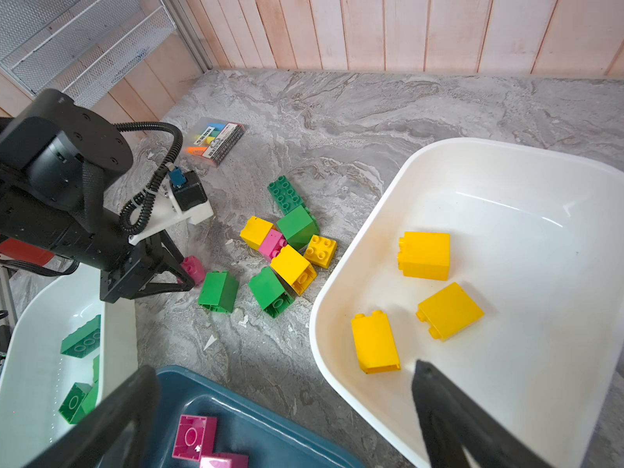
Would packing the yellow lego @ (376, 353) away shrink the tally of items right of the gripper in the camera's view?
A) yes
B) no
A
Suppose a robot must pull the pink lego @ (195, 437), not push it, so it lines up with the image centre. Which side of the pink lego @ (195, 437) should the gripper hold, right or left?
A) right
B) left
A
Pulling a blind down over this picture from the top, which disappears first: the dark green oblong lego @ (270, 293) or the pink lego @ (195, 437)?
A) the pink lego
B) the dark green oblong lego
B
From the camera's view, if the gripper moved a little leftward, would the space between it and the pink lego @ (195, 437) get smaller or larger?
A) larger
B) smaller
B
